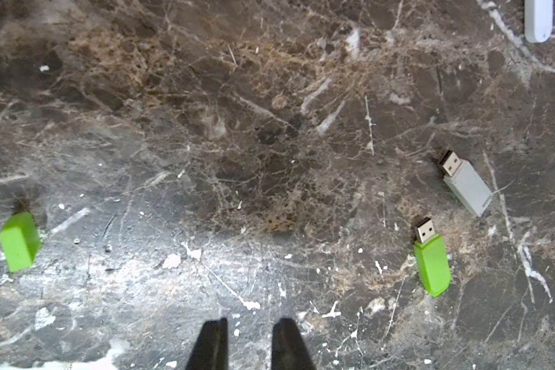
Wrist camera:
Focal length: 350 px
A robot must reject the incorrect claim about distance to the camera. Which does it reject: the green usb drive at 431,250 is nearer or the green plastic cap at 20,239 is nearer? the green usb drive is nearer
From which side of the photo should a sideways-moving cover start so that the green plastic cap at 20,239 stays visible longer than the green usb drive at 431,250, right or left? right
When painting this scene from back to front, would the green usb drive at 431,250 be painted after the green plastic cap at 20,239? no
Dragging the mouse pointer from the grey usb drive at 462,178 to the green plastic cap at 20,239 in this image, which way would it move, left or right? left
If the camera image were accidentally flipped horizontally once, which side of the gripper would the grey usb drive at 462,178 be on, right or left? left
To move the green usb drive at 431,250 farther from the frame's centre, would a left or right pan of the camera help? left
